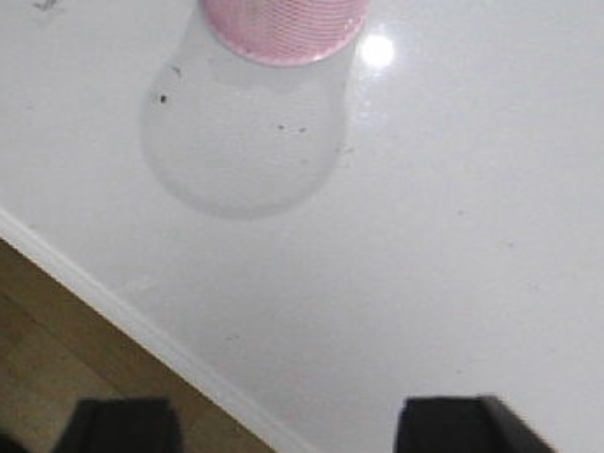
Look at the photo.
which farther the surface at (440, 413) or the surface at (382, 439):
the surface at (382, 439)
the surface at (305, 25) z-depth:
37.3 cm
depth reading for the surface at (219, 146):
38.5 cm
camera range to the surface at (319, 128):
39.1 cm
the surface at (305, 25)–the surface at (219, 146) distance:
6.5 cm
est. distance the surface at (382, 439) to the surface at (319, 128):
14.0 cm
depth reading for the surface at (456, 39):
41.0 cm
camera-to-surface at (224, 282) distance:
36.4 cm
